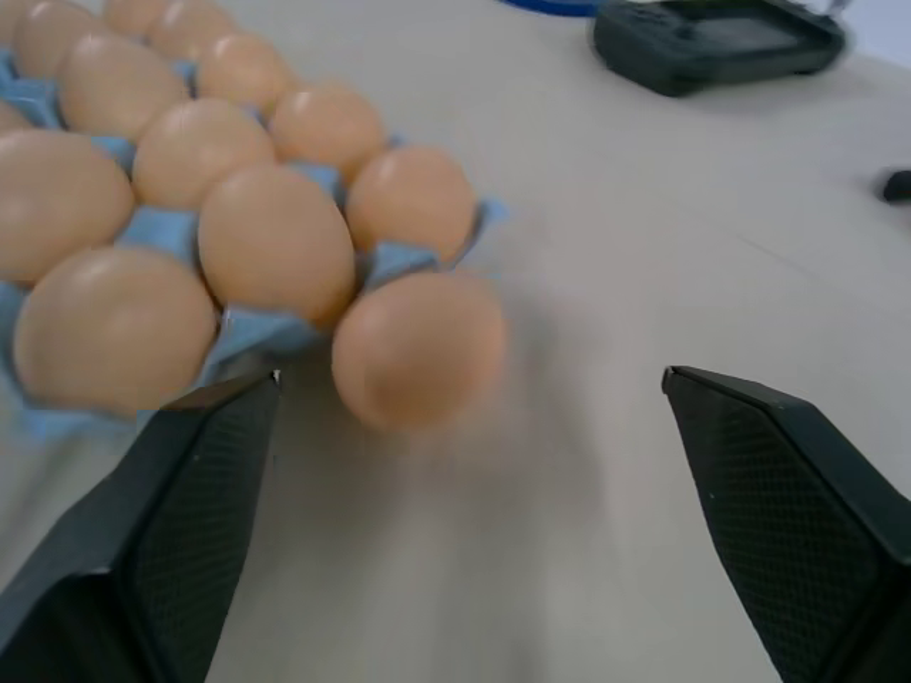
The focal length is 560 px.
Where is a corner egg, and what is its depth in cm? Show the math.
Position in the image: (201, 141)
Edge pixels: (136, 188), (251, 117)
Size in pixels = sqrt((251 - 136)^2 + (188 - 117)^2) = 135 px
True size: about 3.7 cm
Depth = focal length * true size / size in pixels = 560 * 3.7 / 135 = 15.3 cm
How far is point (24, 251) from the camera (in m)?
0.122
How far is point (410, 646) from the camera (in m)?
0.110
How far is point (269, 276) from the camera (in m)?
0.128
